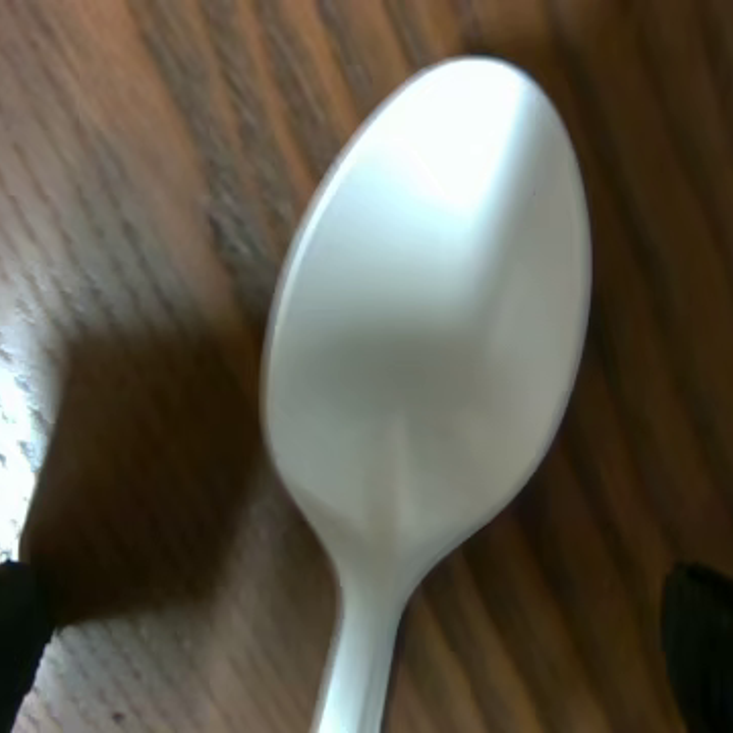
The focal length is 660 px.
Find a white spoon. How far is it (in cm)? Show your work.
Position in the image: (432, 302)
Edges: (266, 360), (552, 432)
Apparent size = sqrt((552 - 266)^2 + (432 - 360)^2) = 295 px
Physical size: about 4.3 cm
Distance from the camera = focal length * physical size / apparent size = 660 * 4.3 / 295 = 9.6 cm
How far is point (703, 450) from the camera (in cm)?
10.1
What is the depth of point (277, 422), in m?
0.093
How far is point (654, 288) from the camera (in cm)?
9.4
